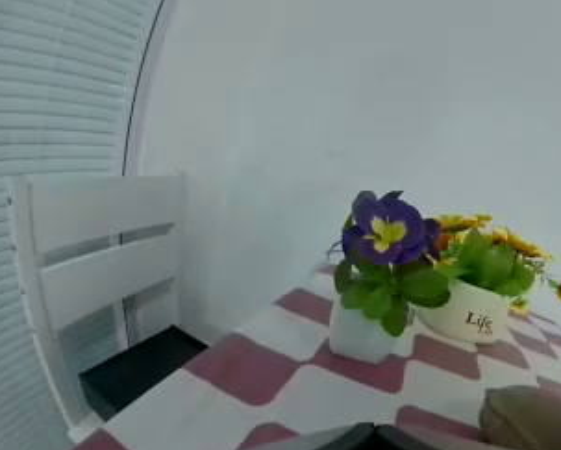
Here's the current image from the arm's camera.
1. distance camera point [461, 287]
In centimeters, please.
28.5
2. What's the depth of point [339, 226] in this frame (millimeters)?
638
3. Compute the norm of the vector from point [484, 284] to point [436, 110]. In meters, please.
0.412
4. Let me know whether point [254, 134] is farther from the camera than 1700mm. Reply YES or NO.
NO
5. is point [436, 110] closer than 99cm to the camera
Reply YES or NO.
YES
